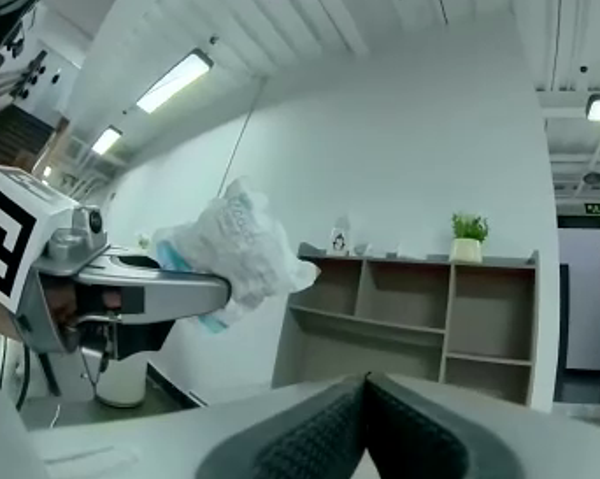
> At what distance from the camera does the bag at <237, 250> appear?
0.2 m
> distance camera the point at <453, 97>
1.0 m
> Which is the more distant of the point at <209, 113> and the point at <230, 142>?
the point at <209, 113>
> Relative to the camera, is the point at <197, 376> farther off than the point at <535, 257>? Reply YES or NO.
YES
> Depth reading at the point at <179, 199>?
2.4 m
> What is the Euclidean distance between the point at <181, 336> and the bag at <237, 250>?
1.8 m
